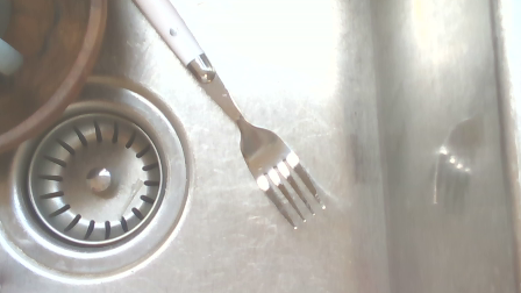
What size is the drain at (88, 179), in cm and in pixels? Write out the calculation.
True size ~ 7.7 cm
Opposite edges: (29, 179), (163, 179)
Apparent size = 163 - 29 = 134 px
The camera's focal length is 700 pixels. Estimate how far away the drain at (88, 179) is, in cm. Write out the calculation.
Depth = focal length * true size / apparent size = 700 * 7.7 / 134 = 40.2 cm
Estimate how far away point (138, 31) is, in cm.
41.3
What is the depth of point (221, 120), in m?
0.412
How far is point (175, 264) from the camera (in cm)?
40.7
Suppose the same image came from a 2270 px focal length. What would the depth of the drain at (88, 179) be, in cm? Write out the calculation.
Depth = focal length * true size / apparent size = 2270 * 7.7 / 134 = 130.4 cm
